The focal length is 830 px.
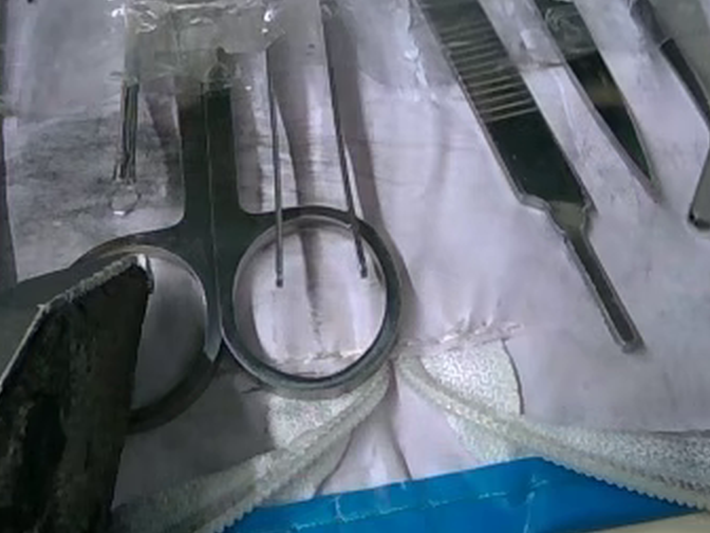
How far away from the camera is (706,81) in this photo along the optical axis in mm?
131

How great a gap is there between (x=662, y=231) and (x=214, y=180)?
6.3cm

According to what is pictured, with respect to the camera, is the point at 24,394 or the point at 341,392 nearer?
the point at 24,394

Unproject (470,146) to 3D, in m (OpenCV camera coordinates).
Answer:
(0.017, -0.018, 0.123)

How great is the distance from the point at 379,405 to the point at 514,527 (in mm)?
20

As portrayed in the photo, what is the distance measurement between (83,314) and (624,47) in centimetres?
10.1

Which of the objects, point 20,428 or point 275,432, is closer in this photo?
point 20,428

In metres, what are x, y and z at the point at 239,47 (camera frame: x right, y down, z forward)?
(-0.019, -0.037, 0.137)

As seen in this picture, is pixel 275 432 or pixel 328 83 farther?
pixel 328 83

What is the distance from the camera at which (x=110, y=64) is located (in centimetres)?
13.5

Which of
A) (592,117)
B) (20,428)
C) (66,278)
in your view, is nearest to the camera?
(20,428)

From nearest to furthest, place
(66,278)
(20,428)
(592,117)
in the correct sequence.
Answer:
(20,428)
(66,278)
(592,117)

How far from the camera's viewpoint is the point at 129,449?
0.10 m

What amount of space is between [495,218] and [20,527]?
7.2cm

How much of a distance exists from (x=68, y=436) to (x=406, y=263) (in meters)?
0.05

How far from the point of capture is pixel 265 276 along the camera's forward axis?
109mm

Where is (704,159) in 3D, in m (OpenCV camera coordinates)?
(0.052, -0.016, 0.122)

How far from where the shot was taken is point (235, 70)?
0.436ft

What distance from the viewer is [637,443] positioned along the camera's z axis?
9.2cm

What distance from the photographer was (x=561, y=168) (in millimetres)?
119

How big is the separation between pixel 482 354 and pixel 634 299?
2.2 centimetres

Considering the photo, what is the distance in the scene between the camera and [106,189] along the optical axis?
0.383ft

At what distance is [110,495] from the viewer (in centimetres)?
8.6
